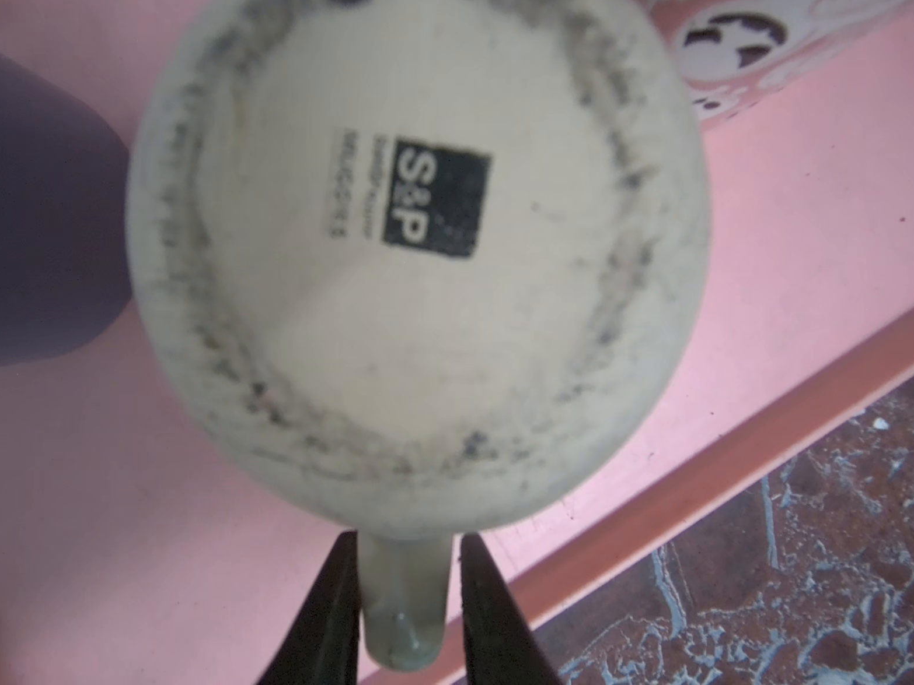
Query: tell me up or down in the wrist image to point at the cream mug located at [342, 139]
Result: Up.
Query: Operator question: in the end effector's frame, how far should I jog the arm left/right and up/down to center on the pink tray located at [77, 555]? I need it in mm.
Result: Left by 121 millimetres, down by 43 millimetres.
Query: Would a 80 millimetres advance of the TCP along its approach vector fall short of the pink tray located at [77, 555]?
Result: No.
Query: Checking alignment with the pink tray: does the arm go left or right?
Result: Left.
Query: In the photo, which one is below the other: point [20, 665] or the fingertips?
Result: Point [20, 665].
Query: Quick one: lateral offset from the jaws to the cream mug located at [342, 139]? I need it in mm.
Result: Left by 8 millimetres.
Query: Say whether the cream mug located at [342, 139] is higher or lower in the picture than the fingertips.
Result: Higher.
